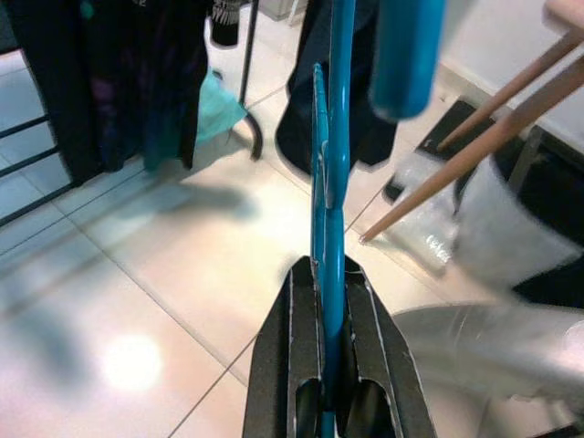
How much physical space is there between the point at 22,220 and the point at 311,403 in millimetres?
1039

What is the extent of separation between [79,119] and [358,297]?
827 millimetres

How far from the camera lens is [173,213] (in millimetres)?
998

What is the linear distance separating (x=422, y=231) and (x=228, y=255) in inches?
23.86

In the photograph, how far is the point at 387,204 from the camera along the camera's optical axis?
1.266 m

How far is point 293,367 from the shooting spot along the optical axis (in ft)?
0.211

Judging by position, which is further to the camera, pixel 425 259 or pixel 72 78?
pixel 425 259

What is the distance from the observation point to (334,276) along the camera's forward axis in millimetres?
77

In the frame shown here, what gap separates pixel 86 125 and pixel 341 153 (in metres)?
0.830

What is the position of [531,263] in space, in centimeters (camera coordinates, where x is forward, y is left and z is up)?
(100.6, -65.9, -13.0)

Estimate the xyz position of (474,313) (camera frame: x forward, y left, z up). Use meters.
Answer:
(0.443, -0.219, -0.118)

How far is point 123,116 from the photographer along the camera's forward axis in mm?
772

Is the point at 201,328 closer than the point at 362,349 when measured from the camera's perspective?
No

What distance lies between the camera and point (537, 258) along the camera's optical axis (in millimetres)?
985

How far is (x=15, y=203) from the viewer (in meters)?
0.888

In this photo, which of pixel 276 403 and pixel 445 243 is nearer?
pixel 276 403

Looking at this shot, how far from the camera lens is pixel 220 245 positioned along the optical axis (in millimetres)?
980

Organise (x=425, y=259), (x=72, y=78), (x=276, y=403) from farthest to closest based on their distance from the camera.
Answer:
(x=425, y=259), (x=72, y=78), (x=276, y=403)

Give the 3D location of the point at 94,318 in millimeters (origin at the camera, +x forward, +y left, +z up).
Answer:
(805, 435, -224)

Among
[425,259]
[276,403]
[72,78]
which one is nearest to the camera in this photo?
[276,403]

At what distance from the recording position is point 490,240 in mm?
1076

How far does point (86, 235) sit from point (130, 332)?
268 millimetres

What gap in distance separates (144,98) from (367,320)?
770mm
